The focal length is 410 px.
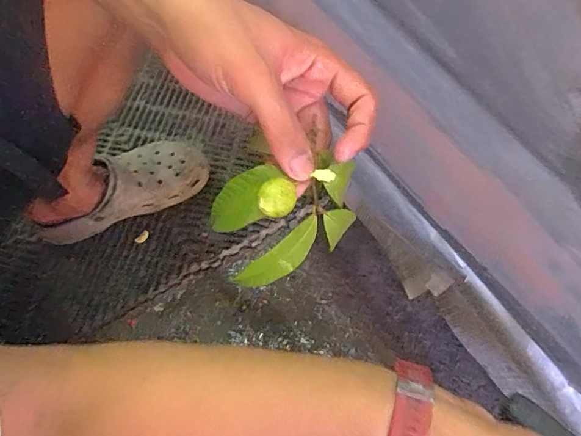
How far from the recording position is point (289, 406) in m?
0.252

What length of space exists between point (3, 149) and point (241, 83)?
30.2cm

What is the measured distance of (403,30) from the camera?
29.6cm

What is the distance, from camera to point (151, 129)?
0.757 metres

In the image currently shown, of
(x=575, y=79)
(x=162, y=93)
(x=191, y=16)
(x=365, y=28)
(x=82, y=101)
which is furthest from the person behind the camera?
(x=162, y=93)

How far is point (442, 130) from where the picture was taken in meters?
0.315

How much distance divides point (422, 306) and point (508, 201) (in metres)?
0.407

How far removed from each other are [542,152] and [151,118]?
67.2cm

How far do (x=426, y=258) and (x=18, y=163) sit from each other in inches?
16.93

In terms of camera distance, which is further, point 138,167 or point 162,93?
point 162,93

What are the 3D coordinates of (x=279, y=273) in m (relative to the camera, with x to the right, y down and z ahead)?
(-0.007, 0.035, 0.265)

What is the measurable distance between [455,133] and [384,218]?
179 mm

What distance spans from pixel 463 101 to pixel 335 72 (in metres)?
0.095

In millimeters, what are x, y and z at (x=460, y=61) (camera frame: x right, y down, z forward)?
(110, -101, 268)

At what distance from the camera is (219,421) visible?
24.7 centimetres

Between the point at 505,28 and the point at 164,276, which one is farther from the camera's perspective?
the point at 164,276

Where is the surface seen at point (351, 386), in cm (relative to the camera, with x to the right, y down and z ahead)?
(3.8, 10.5, 25.8)

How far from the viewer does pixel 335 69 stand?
0.260 metres

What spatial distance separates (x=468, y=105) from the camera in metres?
0.285

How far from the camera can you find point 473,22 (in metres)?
0.241

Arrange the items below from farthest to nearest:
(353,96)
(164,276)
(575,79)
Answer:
(164,276) > (353,96) > (575,79)

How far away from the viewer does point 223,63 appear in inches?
8.94

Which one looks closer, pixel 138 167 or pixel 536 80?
pixel 536 80
